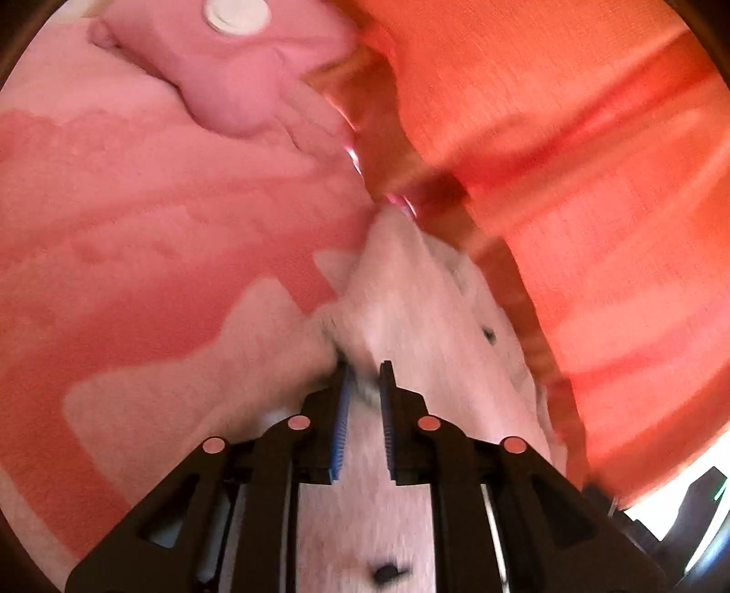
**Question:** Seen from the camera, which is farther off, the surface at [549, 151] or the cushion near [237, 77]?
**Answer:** The surface at [549, 151].

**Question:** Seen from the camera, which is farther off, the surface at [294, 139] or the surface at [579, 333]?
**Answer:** The surface at [579, 333].

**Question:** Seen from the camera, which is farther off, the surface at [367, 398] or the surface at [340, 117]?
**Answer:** The surface at [340, 117].

